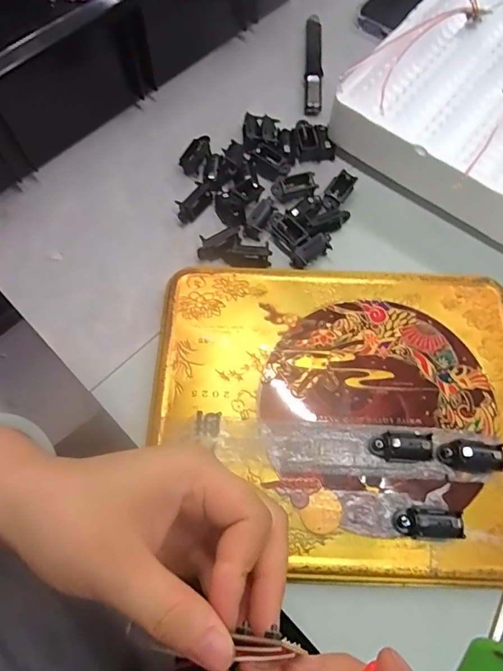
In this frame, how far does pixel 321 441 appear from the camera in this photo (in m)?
0.266

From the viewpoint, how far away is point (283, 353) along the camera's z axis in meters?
0.289

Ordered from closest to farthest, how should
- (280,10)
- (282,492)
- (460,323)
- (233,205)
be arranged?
(282,492)
(460,323)
(233,205)
(280,10)

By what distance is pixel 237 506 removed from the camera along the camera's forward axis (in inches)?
6.46

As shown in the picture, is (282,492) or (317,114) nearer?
(282,492)

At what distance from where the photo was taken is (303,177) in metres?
0.345

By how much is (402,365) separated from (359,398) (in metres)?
0.038

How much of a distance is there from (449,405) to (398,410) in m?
0.033

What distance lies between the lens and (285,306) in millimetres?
303

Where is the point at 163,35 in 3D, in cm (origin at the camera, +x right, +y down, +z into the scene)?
(-7.2, -24.5, 36.2)

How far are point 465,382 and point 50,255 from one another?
30.8 cm

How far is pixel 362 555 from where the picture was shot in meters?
0.244

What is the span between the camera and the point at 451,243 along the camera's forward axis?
1.179 ft

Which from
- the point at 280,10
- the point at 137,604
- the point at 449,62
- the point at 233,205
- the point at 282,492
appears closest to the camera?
the point at 137,604

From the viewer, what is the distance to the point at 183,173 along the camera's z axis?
364 mm

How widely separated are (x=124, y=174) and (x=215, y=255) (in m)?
0.116

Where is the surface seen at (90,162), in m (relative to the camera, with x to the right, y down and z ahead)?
(-0.137, -0.146, 0.374)

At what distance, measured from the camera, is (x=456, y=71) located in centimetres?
37.1

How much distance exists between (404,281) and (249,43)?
29.1 centimetres

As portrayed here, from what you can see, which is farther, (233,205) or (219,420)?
(233,205)

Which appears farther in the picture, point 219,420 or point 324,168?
point 324,168

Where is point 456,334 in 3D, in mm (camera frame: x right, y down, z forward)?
(137, -1, 295)

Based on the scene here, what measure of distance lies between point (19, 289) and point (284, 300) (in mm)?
196
